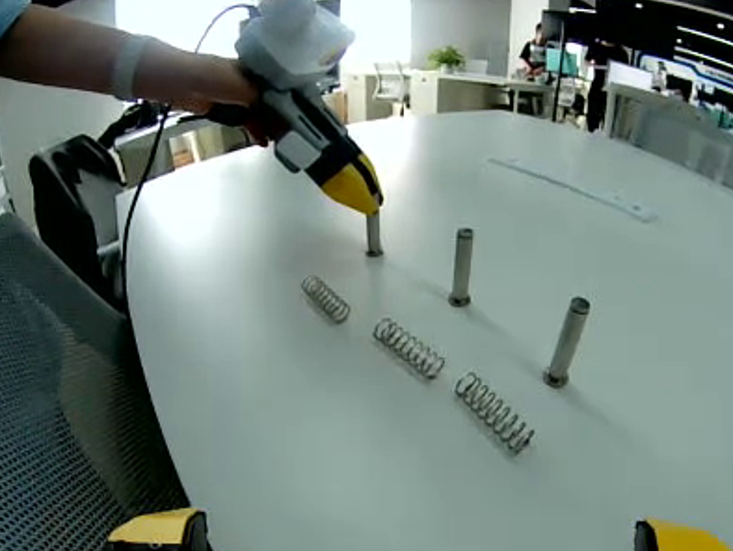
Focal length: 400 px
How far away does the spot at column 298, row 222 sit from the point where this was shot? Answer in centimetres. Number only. 43.9
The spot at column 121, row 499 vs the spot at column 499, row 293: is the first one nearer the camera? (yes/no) Yes
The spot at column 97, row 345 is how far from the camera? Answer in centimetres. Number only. 28.1
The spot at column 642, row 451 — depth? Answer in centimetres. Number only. 16.3
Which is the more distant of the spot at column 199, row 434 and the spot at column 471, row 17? spot at column 471, row 17
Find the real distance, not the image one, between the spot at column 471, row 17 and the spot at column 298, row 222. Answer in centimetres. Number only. 498.0
